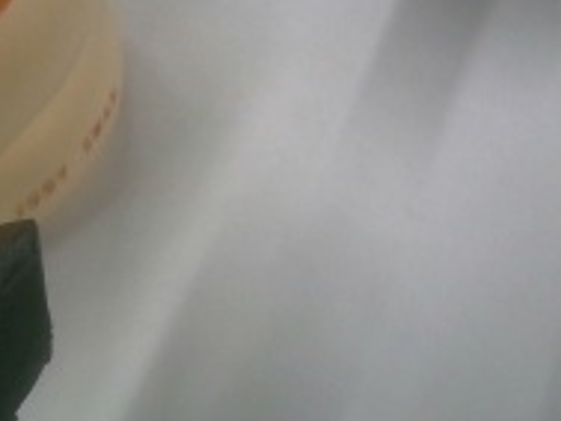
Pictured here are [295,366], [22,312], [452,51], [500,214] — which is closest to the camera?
[22,312]

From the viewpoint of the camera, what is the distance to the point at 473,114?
0.183 metres

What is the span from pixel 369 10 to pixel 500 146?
5.7 cm

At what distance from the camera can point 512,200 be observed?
172 millimetres

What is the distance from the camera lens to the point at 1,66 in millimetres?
105

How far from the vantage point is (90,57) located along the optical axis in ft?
0.469

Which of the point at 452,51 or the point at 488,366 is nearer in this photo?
the point at 488,366

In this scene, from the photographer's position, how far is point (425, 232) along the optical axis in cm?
16.6

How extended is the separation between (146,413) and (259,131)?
0.077 metres

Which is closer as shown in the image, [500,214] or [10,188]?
[10,188]

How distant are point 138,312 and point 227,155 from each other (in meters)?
0.047

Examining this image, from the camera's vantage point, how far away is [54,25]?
11.4 centimetres

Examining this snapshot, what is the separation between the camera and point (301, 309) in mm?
154

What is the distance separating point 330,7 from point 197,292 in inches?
3.84

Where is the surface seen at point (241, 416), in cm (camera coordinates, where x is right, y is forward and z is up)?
(-0.9, 14.2, -4.6)

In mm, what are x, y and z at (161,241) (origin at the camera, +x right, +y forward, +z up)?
(-29, 158, -8)

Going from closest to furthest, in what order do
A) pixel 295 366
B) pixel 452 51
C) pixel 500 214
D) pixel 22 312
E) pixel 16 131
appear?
pixel 22 312, pixel 16 131, pixel 295 366, pixel 500 214, pixel 452 51

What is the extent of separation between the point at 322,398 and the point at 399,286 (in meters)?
0.034

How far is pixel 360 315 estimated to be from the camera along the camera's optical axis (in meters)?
0.155

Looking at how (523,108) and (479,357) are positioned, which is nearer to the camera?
(479,357)

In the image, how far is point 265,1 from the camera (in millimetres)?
193

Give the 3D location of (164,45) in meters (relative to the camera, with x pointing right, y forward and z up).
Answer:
(-0.033, 0.183, 0.047)
